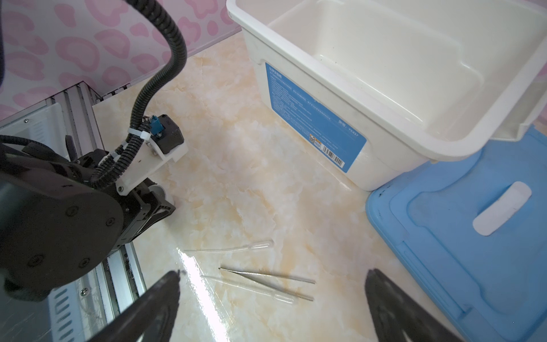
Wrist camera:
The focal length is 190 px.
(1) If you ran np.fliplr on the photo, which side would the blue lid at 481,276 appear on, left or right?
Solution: left
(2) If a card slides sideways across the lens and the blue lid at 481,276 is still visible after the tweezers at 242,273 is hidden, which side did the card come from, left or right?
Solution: left
